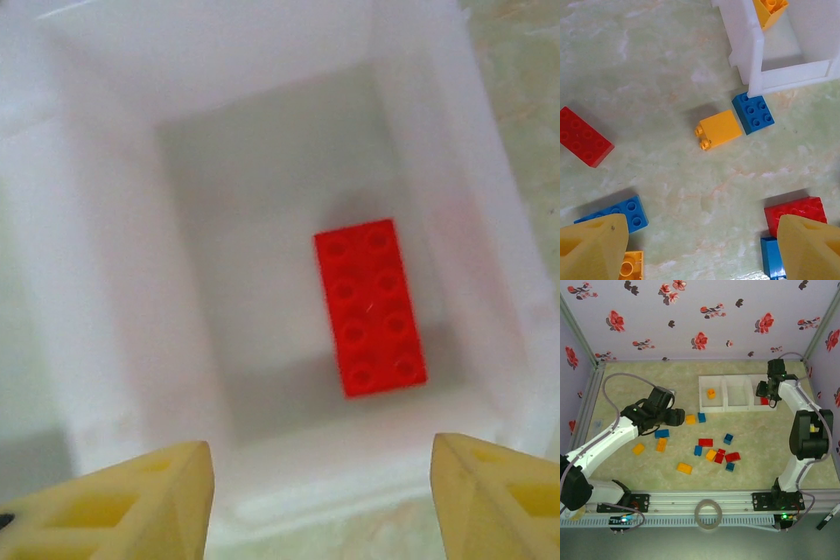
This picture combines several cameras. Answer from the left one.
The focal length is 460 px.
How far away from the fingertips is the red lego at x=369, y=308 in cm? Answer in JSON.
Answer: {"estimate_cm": 8.3}
